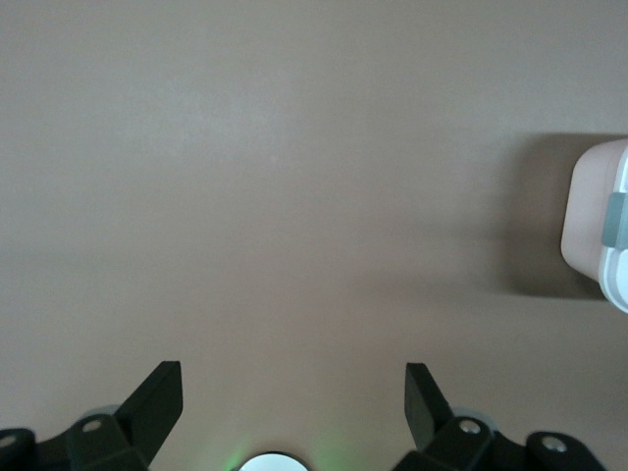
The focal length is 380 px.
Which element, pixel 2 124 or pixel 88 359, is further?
pixel 88 359

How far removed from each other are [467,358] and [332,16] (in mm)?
584

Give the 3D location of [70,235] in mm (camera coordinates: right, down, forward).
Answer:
(-411, -8, 627)

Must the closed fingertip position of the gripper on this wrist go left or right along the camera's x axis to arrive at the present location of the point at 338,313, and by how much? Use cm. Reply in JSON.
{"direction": "right", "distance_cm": 4.5}

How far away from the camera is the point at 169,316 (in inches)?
25.51

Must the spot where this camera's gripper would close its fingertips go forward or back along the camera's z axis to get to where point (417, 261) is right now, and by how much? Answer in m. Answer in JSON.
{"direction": "forward", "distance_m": 0.450}

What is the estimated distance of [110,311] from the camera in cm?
65.0

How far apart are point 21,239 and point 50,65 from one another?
28.7cm

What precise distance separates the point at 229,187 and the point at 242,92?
0.480 feet

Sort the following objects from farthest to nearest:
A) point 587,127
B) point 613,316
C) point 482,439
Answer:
point 613,316 > point 587,127 > point 482,439

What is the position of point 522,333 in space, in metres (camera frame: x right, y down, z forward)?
(0.342, 0.156, 0.630)

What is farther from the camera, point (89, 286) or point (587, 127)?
point (89, 286)

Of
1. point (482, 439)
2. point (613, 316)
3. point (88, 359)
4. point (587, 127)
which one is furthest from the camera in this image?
point (88, 359)

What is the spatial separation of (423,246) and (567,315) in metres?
0.268

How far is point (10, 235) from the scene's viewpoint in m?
0.631

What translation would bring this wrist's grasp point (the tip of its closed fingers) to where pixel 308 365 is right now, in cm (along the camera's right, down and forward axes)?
(-0.4, 15.5, 49.1)

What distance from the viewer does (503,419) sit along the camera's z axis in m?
0.660

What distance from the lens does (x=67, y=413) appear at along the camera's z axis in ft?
2.268

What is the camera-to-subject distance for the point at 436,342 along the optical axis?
639 millimetres

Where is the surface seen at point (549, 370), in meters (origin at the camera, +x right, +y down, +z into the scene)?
(0.394, 0.222, 0.640)

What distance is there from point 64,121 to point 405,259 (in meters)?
0.584

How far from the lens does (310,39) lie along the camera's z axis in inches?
21.96

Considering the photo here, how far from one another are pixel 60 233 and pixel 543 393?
862 millimetres

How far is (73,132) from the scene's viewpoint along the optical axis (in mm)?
596

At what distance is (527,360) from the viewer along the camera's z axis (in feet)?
2.094

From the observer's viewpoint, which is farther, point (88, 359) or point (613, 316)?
point (88, 359)

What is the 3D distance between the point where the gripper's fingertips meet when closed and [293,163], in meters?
0.466
